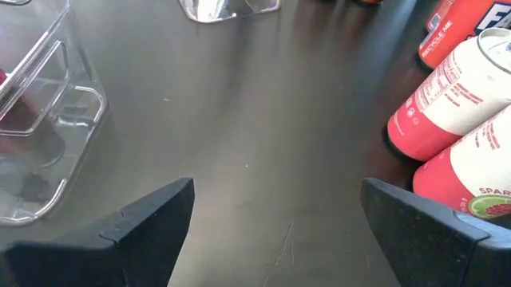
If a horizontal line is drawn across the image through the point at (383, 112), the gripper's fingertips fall below it.
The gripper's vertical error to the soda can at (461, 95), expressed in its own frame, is 2.6 centimeters up.
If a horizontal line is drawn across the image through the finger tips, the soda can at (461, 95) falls above it.
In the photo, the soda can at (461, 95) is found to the right of the gripper.
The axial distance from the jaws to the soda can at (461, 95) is 10.2 centimeters.
